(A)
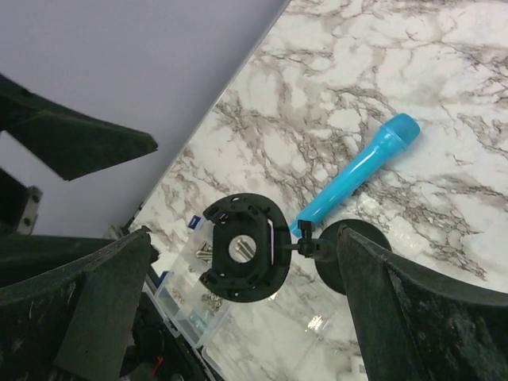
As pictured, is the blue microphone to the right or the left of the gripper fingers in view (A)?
right
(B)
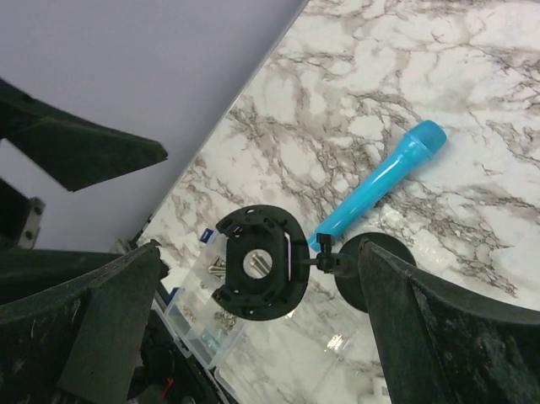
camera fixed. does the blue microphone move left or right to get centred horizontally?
left
